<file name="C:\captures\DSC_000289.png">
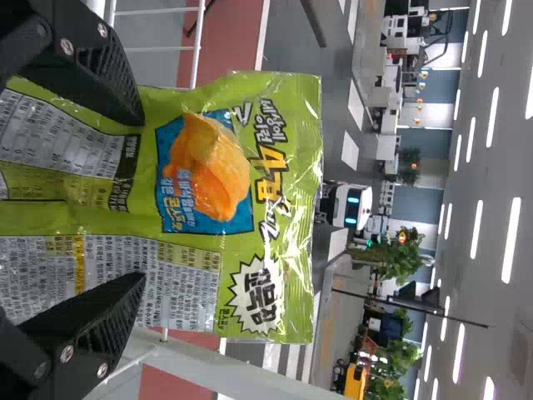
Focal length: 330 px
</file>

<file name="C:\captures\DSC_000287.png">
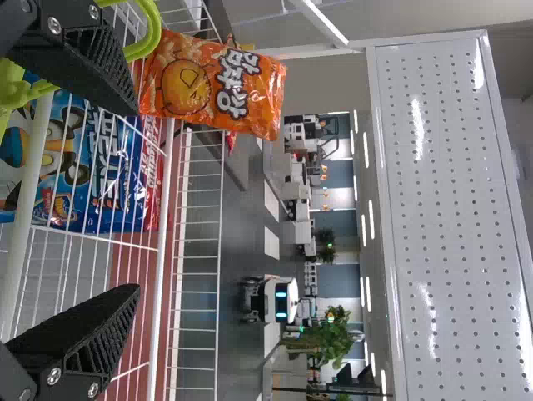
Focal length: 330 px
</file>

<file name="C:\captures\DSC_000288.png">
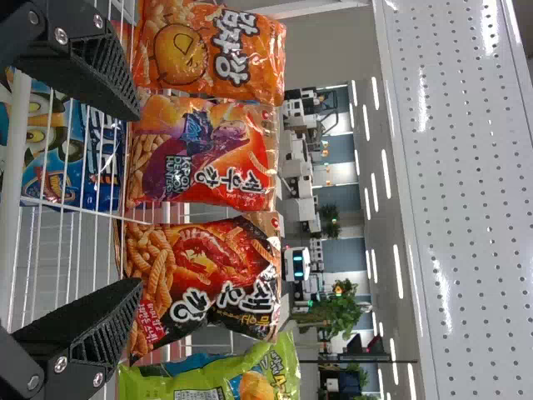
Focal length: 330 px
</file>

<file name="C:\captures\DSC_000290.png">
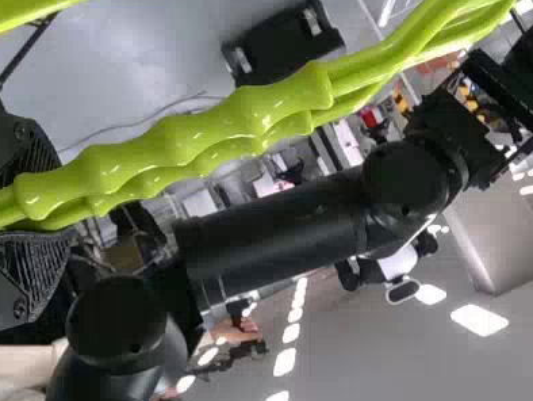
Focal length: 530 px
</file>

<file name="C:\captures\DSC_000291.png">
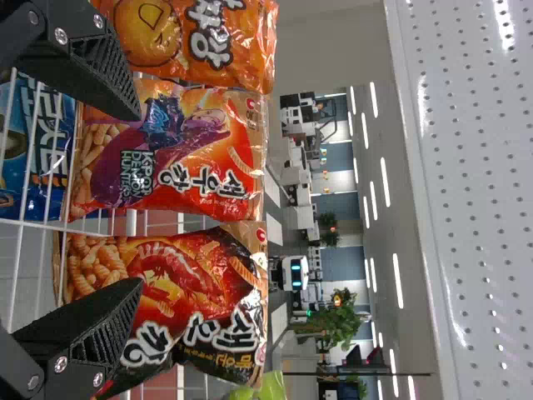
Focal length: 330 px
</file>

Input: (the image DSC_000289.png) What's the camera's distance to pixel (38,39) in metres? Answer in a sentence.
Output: Relative to the camera, pixel (38,39) sits at a depth of 0.094m.
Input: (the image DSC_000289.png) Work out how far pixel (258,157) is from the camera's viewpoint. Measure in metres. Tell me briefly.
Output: The depth at pixel (258,157) is 0.171m.
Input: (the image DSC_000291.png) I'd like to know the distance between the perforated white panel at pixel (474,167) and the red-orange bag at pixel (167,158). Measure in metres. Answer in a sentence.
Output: The vector from the perforated white panel at pixel (474,167) to the red-orange bag at pixel (167,158) has a length of 0.326m.
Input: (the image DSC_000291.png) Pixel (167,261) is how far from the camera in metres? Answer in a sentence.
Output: Relative to the camera, pixel (167,261) sits at a depth of 0.312m.
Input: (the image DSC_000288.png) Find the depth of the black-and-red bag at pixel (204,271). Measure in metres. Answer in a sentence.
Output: Along the camera's viewing axis, the black-and-red bag at pixel (204,271) is 0.387m out.
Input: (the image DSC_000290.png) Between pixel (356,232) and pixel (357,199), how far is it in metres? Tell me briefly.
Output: A string stretched from pixel (357,199) to pixel (356,232) would measure 0.027m.
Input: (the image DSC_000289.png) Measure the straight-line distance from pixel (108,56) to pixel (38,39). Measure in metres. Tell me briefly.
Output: The distance separating pixel (108,56) and pixel (38,39) is roughly 0.033m.
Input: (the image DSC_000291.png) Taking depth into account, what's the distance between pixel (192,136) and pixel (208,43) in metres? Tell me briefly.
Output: The distance separating pixel (192,136) and pixel (208,43) is roughly 0.123m.
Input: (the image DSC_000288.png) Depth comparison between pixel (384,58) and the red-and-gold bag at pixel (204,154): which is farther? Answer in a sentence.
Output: Comparing pixel (384,58) with the red-and-gold bag at pixel (204,154), the object at greater depth is pixel (384,58).
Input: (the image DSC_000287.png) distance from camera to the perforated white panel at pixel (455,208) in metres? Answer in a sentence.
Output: The z-distance from the camera to the perforated white panel at pixel (455,208) is 0.459m.
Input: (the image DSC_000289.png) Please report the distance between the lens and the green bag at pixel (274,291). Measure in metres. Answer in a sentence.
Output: The green bag at pixel (274,291) lies at roughly 0.182m from the camera.
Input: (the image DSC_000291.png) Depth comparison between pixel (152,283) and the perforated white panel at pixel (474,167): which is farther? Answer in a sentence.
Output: From the camera's viewpoint, the farther of pixel (152,283) and the perforated white panel at pixel (474,167) is the perforated white panel at pixel (474,167).
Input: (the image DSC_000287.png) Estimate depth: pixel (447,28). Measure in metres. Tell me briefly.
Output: The depth at pixel (447,28) is 1.757m.
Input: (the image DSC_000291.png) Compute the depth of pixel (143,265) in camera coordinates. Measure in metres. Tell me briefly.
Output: The distance between the lens and pixel (143,265) is 0.308m.
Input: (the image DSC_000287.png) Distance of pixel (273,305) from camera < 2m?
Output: no
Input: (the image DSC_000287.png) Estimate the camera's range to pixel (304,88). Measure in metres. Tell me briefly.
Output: The camera is separated from pixel (304,88) by 2.186m.
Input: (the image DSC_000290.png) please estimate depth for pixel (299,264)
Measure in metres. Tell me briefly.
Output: The camera's distance to pixel (299,264) comes out to 0.440m.
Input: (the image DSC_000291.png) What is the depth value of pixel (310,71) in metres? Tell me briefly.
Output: Looking through the camera, pixel (310,71) is about 2.116m away.
